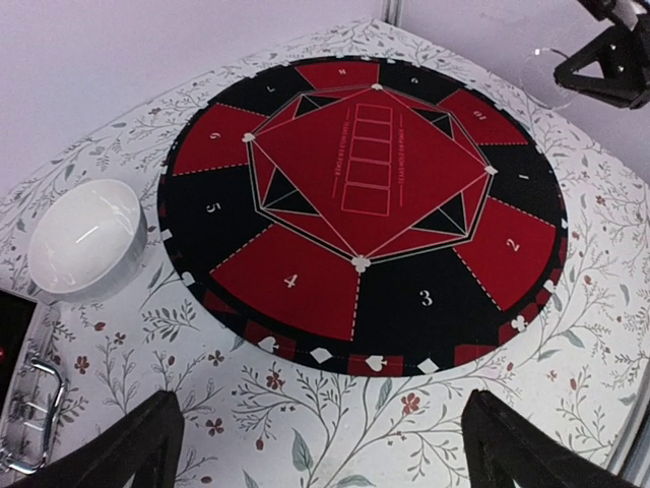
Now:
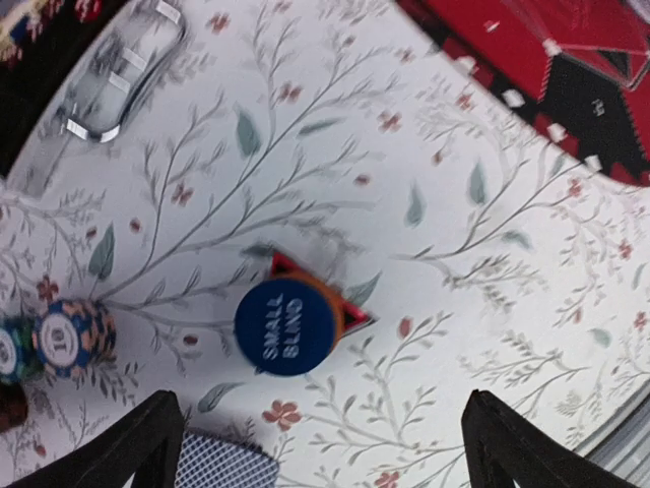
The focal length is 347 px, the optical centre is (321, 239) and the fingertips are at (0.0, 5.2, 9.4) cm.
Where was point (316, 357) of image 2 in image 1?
out of view
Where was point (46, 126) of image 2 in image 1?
out of view
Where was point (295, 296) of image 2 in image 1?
out of view
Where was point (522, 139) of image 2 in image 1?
[339, 389]
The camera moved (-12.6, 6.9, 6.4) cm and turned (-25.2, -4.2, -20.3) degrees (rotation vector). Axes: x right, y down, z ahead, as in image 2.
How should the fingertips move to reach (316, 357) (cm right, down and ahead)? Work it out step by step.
In image 1: out of view, so can't triangulate
Depth ≈ 15.9 cm
Right of the camera ≈ -0.2 cm
Down from the camera ≈ 5.6 cm
From the fingertips = (right, down, depth) - fingertips = (-0.2, 5.6, 15.9) - (0.0, 5.2, 9.4) = (-0.2, 0.4, 6.5) cm
Is that point where the fingertips would close? no
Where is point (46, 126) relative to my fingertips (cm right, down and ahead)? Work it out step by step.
In image 1: out of view, so can't triangulate
Depth ≈ 15.1 cm
Right of the camera ≈ -16.1 cm
Down from the camera ≈ -6.6 cm
From the fingertips = (right, down, depth) - fingertips = (-16.1, -6.6, 15.1) - (0.0, 5.2, 9.4) = (-16.1, -11.8, 5.7) cm
Is that point where the fingertips would close? no
